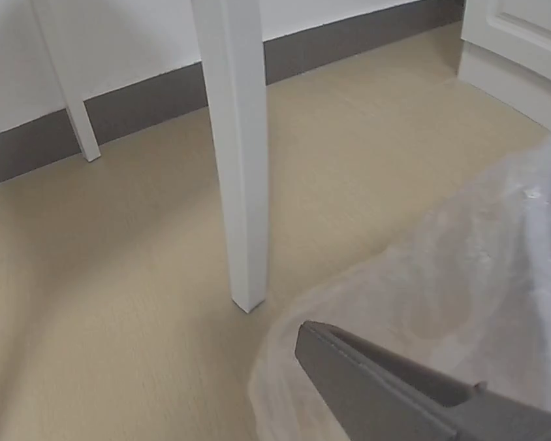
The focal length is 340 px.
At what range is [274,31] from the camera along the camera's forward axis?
1.972 feet

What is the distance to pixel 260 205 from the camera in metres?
0.245

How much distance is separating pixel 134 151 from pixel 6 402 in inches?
16.38

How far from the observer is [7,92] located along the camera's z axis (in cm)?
37.8

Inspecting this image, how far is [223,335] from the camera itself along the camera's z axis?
335mm

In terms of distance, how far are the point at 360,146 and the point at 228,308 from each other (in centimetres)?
32.7

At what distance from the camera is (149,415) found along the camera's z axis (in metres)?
0.276

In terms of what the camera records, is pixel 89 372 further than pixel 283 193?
No

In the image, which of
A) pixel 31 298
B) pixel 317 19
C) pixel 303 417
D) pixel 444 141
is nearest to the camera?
pixel 303 417

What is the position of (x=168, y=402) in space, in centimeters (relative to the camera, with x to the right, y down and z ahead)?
(-8.4, 17.0, 28.6)

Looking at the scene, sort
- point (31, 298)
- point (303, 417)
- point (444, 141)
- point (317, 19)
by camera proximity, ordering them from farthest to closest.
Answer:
point (317, 19)
point (444, 141)
point (31, 298)
point (303, 417)

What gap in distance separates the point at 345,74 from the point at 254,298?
54.8 cm

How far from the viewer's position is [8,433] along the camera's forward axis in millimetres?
234

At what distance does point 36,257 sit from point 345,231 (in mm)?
398

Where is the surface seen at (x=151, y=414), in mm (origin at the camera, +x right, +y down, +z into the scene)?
(-97, 180, 277)

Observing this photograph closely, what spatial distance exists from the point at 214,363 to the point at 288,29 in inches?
23.34

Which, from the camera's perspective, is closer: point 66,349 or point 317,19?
point 66,349

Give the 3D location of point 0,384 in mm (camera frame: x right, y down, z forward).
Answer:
(-263, 191, 261)

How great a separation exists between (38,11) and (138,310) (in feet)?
1.313

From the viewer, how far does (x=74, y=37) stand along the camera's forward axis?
1.295 ft

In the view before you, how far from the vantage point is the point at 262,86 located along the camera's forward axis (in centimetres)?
18.0

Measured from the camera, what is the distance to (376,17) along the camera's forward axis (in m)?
0.727

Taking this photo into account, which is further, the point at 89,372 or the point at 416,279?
the point at 416,279
